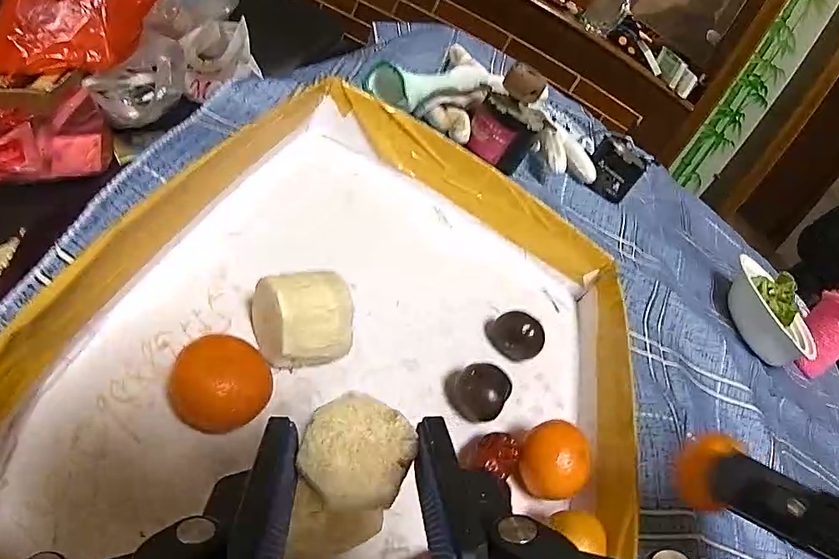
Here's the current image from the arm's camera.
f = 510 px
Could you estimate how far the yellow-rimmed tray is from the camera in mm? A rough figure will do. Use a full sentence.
The distance between the lens and the yellow-rimmed tray is 144 millimeters.
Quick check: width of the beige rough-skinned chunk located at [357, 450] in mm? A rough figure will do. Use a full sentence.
The real-world width of the beige rough-skinned chunk located at [357, 450] is close to 26 millimeters.
